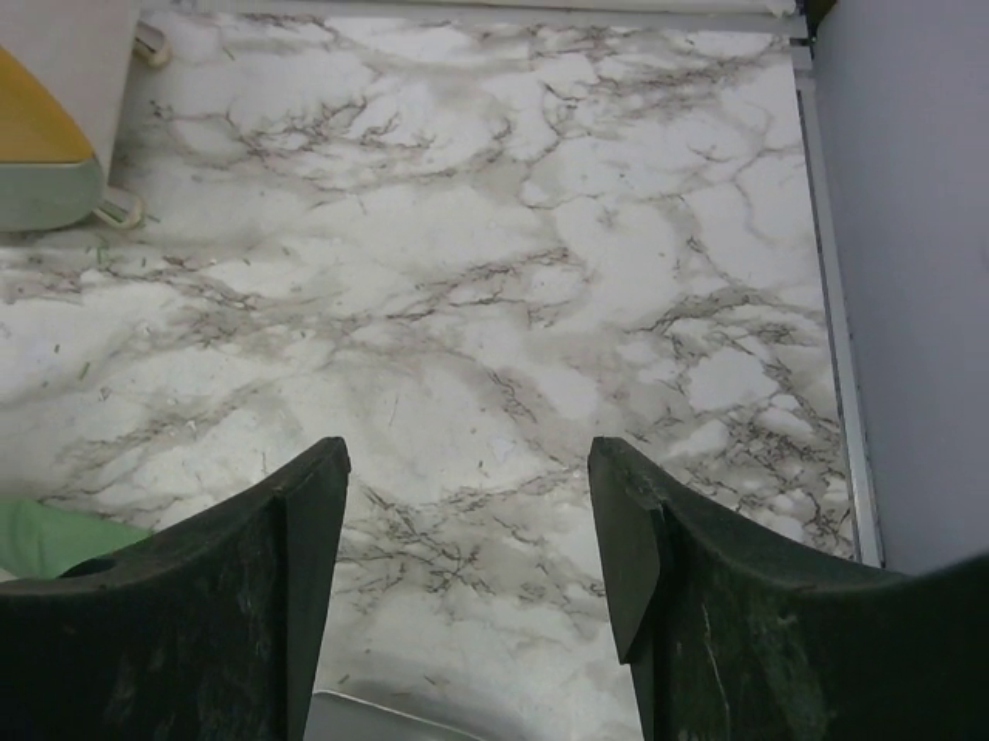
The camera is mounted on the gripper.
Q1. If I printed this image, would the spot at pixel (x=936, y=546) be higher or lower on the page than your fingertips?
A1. Lower

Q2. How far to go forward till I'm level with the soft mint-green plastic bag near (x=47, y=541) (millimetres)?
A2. 59 mm

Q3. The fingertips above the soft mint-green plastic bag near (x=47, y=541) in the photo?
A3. Yes

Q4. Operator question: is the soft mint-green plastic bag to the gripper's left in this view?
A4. Yes

